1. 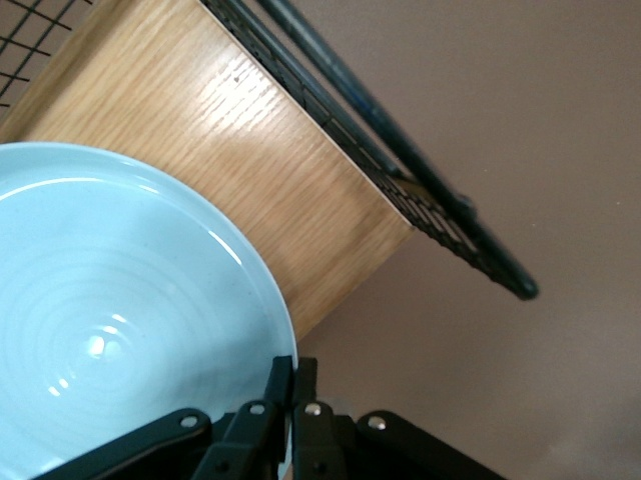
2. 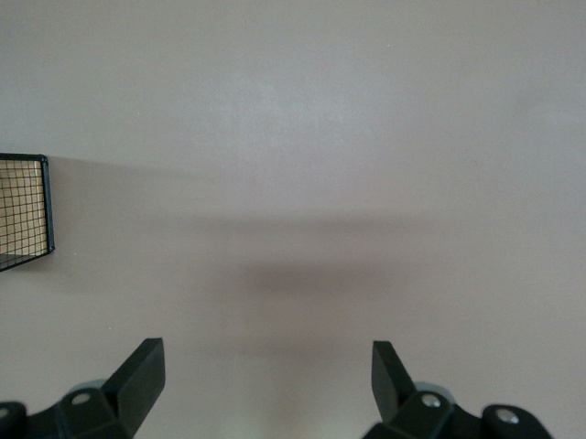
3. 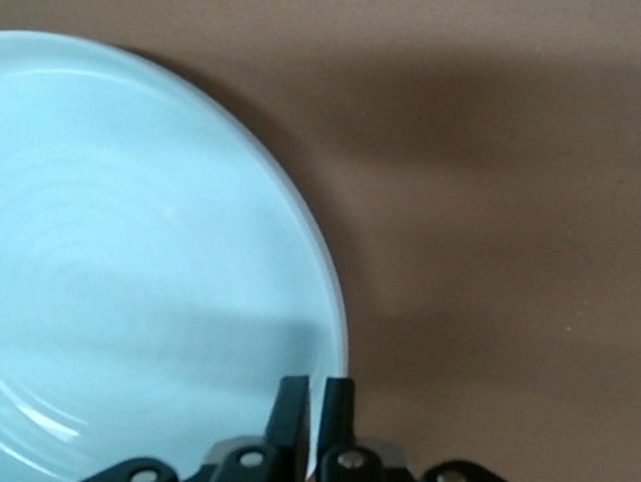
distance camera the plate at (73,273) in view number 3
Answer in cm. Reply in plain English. Around 21.4 cm.
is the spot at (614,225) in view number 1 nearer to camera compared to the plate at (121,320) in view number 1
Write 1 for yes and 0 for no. 0
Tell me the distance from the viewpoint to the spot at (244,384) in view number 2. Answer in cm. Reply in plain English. Looks like 61.5 cm.
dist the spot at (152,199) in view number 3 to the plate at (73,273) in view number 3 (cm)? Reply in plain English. Around 4.2 cm, point to point.
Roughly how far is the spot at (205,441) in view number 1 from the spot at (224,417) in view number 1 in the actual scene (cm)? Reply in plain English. 1.5 cm or so.
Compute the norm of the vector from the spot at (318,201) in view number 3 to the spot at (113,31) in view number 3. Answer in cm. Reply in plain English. Roughly 8.1 cm.
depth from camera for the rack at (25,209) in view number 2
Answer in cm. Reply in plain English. Depth: 53.3 cm.
